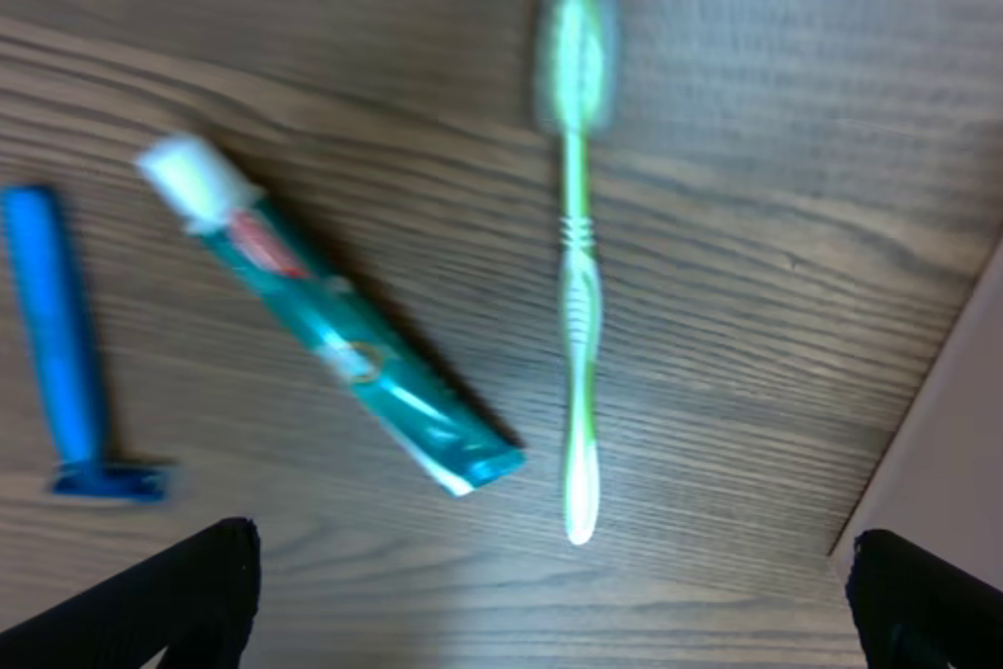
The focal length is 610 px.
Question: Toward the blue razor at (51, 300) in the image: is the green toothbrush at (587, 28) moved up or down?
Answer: down

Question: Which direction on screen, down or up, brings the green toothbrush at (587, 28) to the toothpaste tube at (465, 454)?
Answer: down

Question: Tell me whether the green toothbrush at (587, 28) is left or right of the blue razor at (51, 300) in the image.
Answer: right

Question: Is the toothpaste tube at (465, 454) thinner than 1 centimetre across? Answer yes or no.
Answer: no

